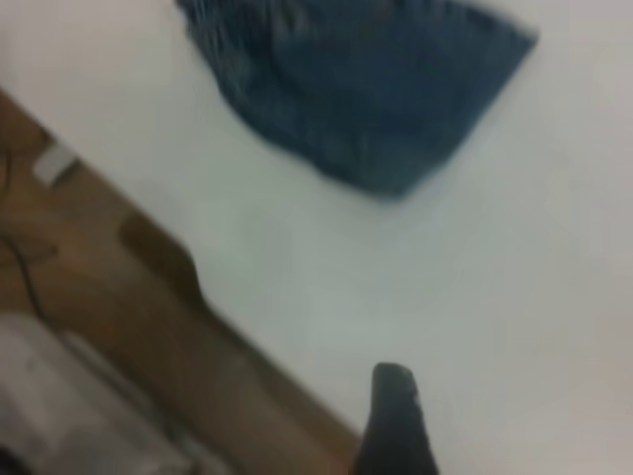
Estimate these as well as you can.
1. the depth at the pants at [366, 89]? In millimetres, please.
525
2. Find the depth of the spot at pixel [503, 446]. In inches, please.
17.7
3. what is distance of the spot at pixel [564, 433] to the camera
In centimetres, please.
45.2
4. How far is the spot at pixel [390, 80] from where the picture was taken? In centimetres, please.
52.7
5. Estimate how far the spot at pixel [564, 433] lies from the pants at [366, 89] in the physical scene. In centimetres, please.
31.8
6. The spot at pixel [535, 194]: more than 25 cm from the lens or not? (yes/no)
Yes.
